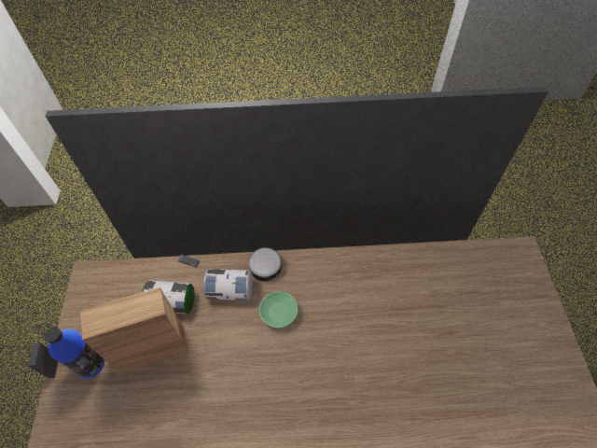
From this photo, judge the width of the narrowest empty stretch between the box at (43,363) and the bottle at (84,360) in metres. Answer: Around 0.04 meters
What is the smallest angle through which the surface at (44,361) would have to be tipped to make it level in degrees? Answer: Around 90 degrees
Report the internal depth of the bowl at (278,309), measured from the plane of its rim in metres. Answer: Around 0.02 meters
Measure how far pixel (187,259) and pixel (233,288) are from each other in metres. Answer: Around 0.19 meters
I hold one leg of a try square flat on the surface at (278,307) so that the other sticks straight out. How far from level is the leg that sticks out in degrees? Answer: Around 88 degrees
